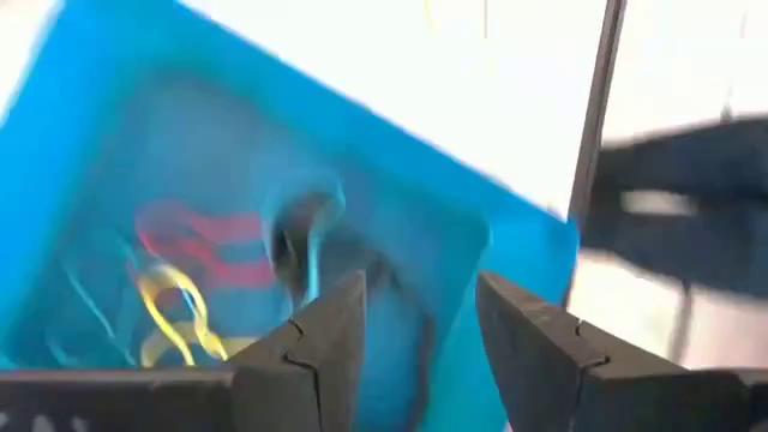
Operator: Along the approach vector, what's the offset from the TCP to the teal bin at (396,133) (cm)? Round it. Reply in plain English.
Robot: Moving straight along its axis, the tool tip reaches the level of the teal bin at (396,133) after 9 cm.
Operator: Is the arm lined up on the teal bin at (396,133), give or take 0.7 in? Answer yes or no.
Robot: no
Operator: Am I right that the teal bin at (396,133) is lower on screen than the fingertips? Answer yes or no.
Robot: No.
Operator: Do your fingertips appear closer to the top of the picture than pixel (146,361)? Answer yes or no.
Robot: Yes.
